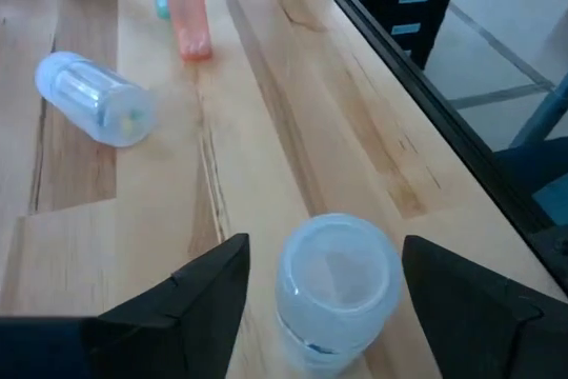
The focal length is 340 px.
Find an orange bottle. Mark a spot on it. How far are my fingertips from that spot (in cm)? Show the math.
Where the fingertips would meet: pixel (333, 252), depth ≈ 11.0 cm
Orange bottle: pixel (198, 53), depth ≈ 23.4 cm
Ahead = object depth - fingertip depth = 23.4 - 11.0 = 12.4 cm
Right of the fingertips ≈ -8.2 cm
Down from the fingertips ≈ -11.5 cm
Total distance = √(ahead² + right² + down²) = √(12.4² + (-8.2)² + (-11.5)²) = 18.8 cm
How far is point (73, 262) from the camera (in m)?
0.145
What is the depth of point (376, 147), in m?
0.193
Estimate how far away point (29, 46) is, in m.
0.240
